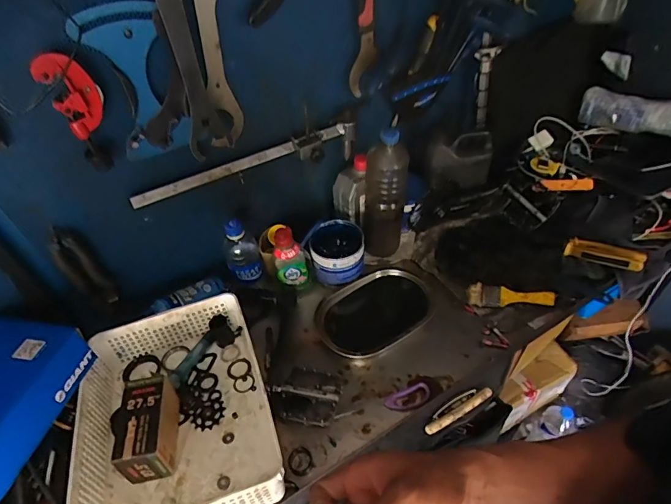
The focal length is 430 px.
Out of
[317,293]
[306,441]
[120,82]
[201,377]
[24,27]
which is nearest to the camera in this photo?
[24,27]

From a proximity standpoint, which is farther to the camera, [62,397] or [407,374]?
[407,374]

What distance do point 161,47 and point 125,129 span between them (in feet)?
0.388

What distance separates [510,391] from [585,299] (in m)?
0.430

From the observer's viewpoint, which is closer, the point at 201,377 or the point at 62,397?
the point at 62,397

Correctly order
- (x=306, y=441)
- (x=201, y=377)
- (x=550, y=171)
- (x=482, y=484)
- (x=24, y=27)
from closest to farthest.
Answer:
(x=482, y=484) < (x=24, y=27) < (x=306, y=441) < (x=201, y=377) < (x=550, y=171)

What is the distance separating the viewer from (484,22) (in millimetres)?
731

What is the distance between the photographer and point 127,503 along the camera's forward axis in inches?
22.21

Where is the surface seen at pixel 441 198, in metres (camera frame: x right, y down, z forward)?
(0.212, -0.107, 0.866)

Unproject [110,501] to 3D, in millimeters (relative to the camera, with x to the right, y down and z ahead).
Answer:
(-297, 328, 568)

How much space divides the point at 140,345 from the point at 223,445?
23.6cm

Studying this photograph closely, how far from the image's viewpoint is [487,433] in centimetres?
86.0

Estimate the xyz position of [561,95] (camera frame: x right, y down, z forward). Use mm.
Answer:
(512, -354, 976)

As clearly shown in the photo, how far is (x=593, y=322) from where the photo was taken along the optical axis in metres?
1.123

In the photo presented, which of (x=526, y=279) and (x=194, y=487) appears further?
(x=526, y=279)

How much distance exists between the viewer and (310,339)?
2.515ft

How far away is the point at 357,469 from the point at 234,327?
45.0 cm

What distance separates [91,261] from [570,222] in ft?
2.775

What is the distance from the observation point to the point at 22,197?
0.577m

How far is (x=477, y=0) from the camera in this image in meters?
0.653

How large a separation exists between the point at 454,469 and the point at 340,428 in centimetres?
31.9

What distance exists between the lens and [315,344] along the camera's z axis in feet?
2.498

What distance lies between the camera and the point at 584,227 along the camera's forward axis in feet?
2.668
